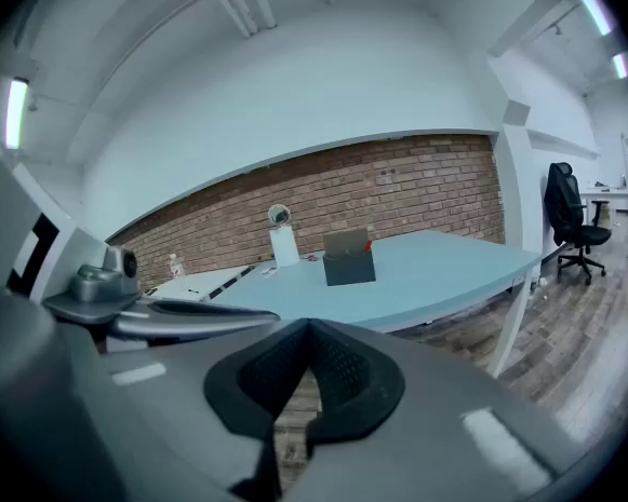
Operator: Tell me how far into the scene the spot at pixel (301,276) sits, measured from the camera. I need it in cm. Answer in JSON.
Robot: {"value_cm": 67}
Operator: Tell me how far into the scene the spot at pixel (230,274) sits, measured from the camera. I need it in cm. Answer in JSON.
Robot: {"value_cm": 100}
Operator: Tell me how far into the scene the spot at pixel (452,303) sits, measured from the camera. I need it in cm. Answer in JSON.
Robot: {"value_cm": 30}
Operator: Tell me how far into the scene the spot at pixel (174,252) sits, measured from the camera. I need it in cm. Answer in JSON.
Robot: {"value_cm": 121}
